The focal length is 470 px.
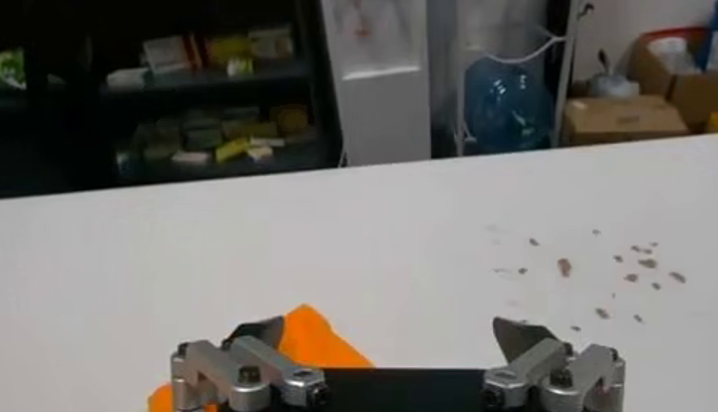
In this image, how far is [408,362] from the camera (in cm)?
28.2

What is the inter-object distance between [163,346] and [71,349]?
67 millimetres

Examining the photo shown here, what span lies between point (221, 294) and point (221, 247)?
0.179 feet

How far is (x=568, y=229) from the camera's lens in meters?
0.353

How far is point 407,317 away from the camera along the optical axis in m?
0.308

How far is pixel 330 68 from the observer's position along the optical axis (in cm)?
146.2

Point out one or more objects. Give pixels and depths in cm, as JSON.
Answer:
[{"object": "T-shirt", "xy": [312, 337], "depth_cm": 29.7}]

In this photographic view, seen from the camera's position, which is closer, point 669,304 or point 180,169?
point 669,304

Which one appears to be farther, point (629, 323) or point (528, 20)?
point (528, 20)

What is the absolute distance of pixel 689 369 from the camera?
0.255m

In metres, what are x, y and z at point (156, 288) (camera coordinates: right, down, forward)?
(-0.154, 0.063, 0.359)

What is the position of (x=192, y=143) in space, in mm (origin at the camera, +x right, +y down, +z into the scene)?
(-640, -240, 1822)

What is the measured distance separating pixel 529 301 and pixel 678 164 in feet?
0.690

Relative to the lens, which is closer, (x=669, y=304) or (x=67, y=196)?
(x=669, y=304)

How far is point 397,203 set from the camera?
1.321 feet

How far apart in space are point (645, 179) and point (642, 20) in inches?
67.37

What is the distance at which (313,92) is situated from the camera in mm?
1565

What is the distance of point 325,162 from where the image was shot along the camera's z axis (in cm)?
167.0
